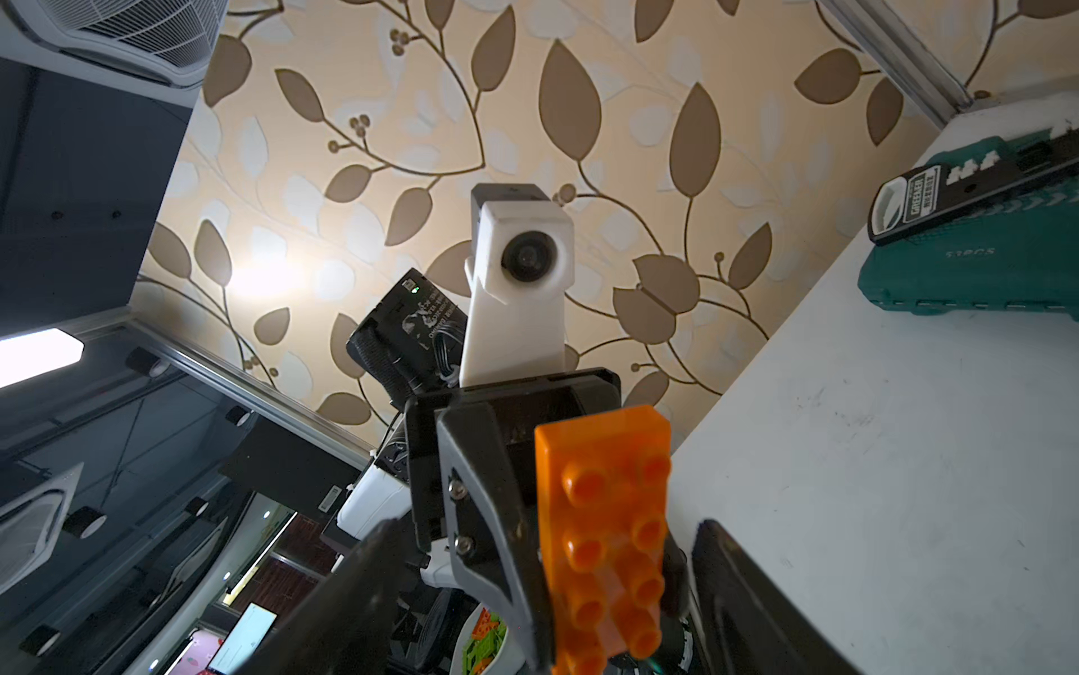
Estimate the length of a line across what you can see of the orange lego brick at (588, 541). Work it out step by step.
Physical size ≈ 3.2 cm
Endpoints: (540, 543), (664, 538)
Size in the image = √((664 - 540)² + (543 - 538)²) = 124 px
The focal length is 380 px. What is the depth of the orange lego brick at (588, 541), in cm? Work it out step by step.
Depth = focal length · physical size / size in the image = 380 · 3.2 / 124 = 9.8 cm
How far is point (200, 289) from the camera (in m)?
0.667
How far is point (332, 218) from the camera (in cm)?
63.8
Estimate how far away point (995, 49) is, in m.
0.535
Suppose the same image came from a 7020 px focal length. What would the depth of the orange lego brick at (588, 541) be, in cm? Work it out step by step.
Depth = focal length · physical size / size in the image = 7020 · 3.2 / 124 = 181.2 cm
